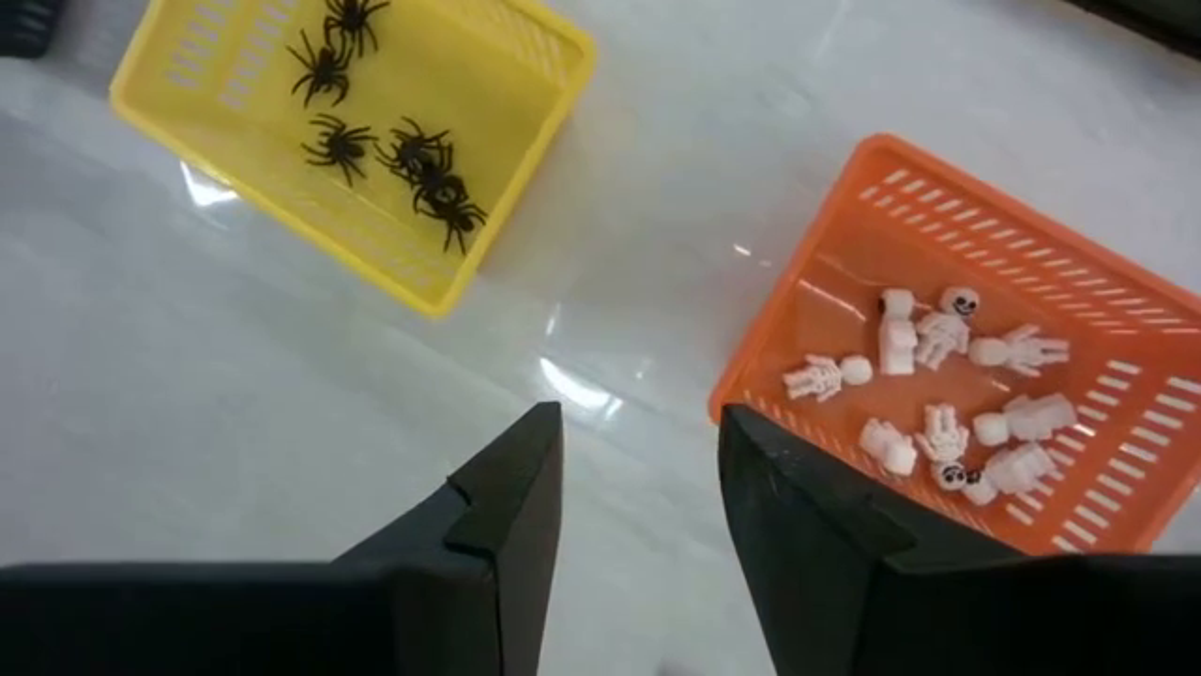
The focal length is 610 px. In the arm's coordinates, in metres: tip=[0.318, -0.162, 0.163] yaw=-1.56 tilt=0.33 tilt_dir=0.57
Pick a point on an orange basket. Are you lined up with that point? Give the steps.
Orange basket: at (920, 231)
Going straight down, the gripper lands at: (684, 348)
Offset right in the image ≈ 0.095 m
Offset up in the image ≈ 0.050 m
Image right, in the arm's axes = (cos(yaw), sin(yaw)) = (cos(-1.56), sin(-1.56)) = (0.011, -1.000)
Image up, in the arm's axes = (-sin(yaw), cos(yaw)) = (1.000, 0.011)
Move = offset right × image right + offset up × image up = 0.095 × (0.011, -1.000) + 0.050 × (1.000, 0.011) = (0.051, -0.094) m
New position = tip + move = (0.318, -0.162) + (0.051, -0.094) = (0.369, -0.256) m
Length of the move = √(0.051² + (-0.094)²) = 0.107 m
Lined up (within 0.02 m)? 0.107 ≥ 0.02, so no
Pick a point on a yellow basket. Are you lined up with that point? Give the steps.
Yellow basket: at (477, 68)
Going straight down, the gripper lands at: (684, 348)
Offset right in the image ≈ -0.089 m
Offset up in the image ≈ 0.120 m
Image right, in the arm's axes = (cos(yaw), sin(yaw)) = (cos(-1.56), sin(-1.56)) = (0.011, -1.000)
Image up, in the arm's axes = (-sin(yaw), cos(yaw)) = (1.000, 0.011)
Move = offset right × image right + offset up × image up = -0.089 × (0.011, -1.000) + 0.120 × (1.000, 0.011) = (0.119, 0.090) m
New position = tip + move = (0.318, -0.162) + (0.119, 0.090) = (0.437, -0.072) m
Length of the move = √(0.119² + 0.090²) = 0.149 m
Lined up (within 0.02 m)? 0.149 ≥ 0.02, so no
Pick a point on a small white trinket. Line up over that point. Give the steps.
Small white trinket: at (944, 331)
Going straight down, the gripper lands at: (684, 348)
Offset right in the image ≈ 0.105 m
Offset up in the image ≈ 0.010 m
Image right, in the arm's axes = (cos(yaw), sin(yaw)) = (cos(-1.56), sin(-1.56)) = (0.011, -1.000)
Image up, in the arm's axes = (-sin(yaw), cos(yaw)) = (1.000, 0.011)
Move = offset right × image right + offset up × image up = 0.105 × (0.011, -1.000) + 0.010 × (1.000, 0.011) = (0.011, -0.105) m
New position = tip + move = (0.318, -0.162) + (0.011, -0.105) = (0.329, -0.267) m
Length of the move = √(0.011² + (-0.105)²) = 0.106 m
Already lined up (within 0.02 m)? 0.106 ≥ 0.02, so no
